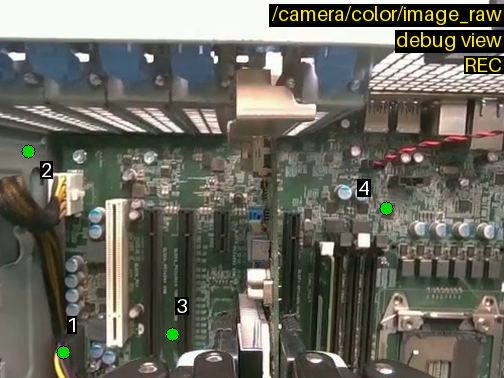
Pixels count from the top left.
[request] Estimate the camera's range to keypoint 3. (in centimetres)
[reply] approximately 23.5 cm
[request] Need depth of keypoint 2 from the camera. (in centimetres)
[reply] approximately 20.6 cm
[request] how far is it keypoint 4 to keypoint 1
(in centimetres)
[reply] approximately 20.2 cm
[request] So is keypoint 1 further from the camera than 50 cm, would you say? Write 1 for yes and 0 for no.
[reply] 0
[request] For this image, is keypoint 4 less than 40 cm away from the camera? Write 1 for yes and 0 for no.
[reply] 1
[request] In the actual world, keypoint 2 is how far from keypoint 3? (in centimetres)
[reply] approximately 13.3 cm
